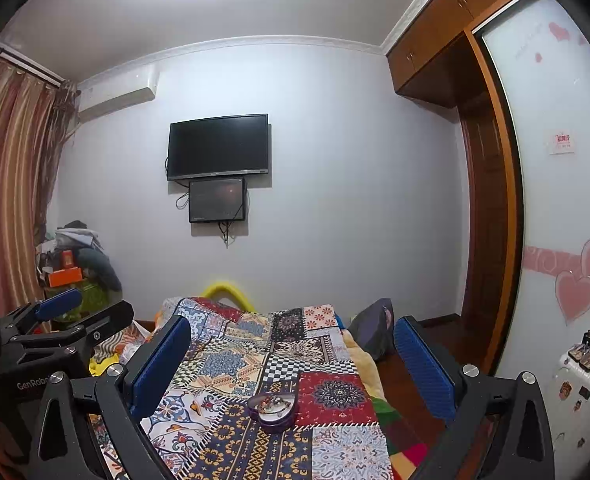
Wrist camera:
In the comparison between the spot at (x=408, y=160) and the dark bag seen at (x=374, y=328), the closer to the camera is the dark bag seen at (x=374, y=328).
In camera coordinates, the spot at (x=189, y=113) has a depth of 1.5 m.
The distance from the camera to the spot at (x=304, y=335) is 0.9 m.
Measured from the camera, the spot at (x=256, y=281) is 1.7 m away.
